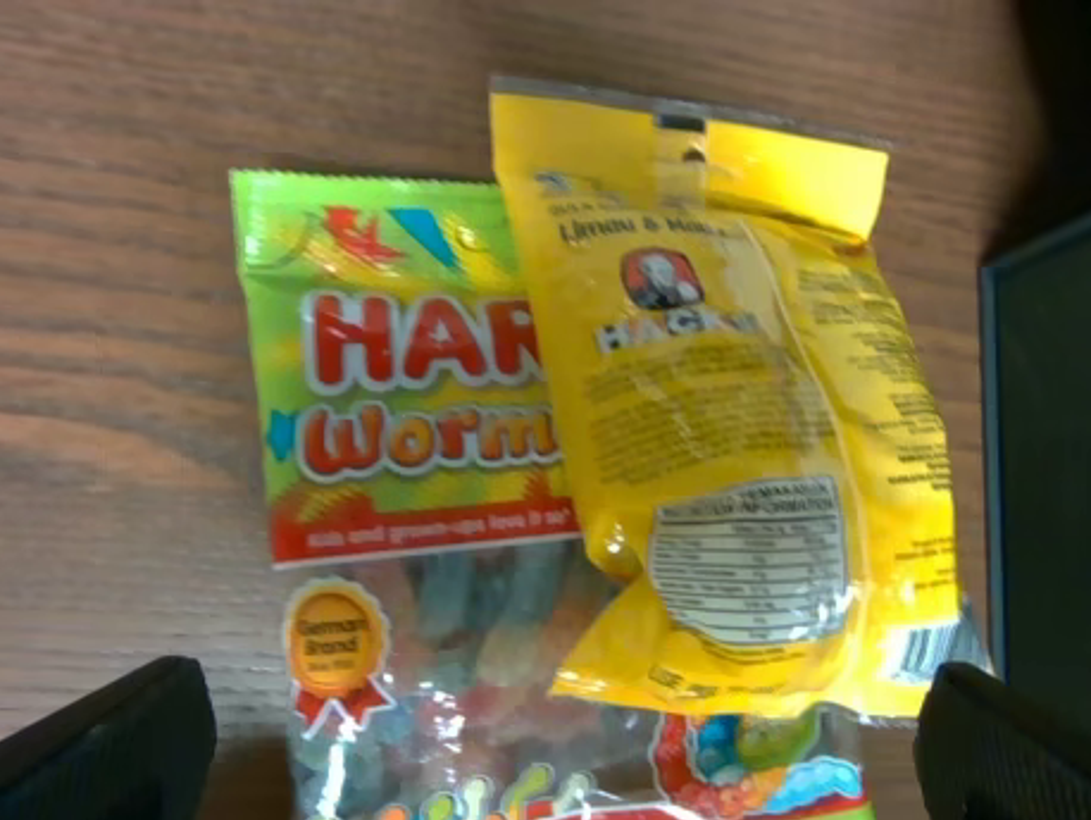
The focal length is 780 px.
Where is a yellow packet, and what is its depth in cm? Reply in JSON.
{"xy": [751, 427], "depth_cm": 15.0}
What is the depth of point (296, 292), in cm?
17.8
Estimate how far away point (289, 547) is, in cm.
16.9
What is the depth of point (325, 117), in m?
0.203
